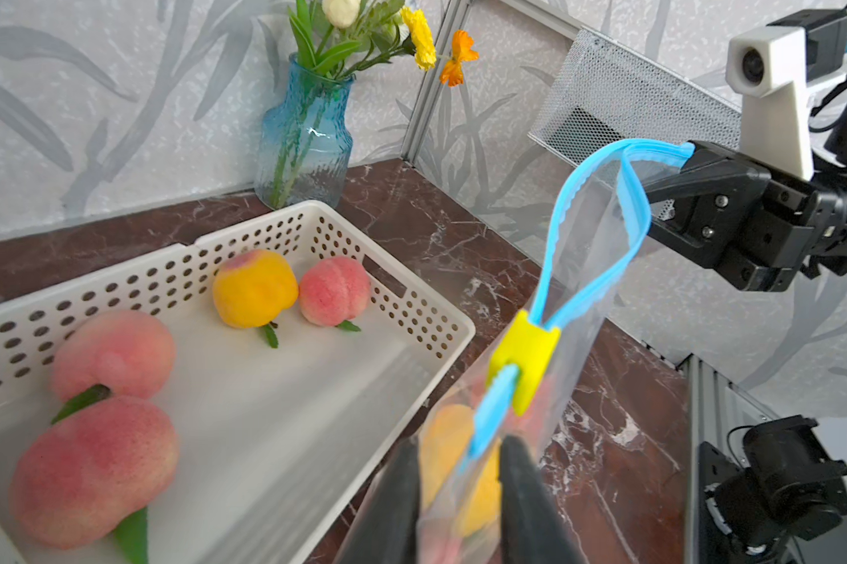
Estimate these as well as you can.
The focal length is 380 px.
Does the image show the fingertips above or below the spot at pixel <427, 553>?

above

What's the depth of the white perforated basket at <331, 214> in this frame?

18.8in

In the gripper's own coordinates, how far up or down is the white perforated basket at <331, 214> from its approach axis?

down: 4.0in

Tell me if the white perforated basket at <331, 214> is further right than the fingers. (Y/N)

N

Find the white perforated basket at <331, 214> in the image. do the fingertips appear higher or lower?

lower

